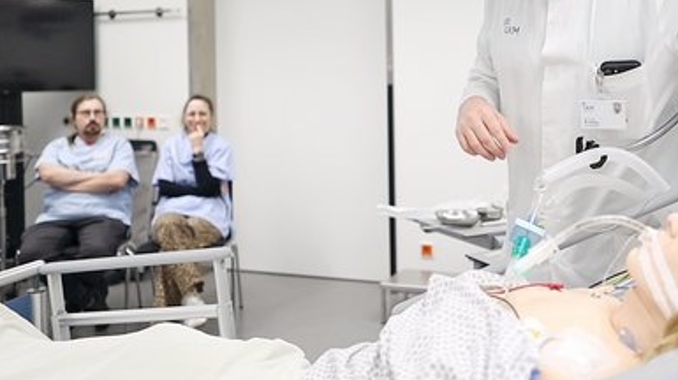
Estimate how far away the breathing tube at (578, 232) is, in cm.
129.8
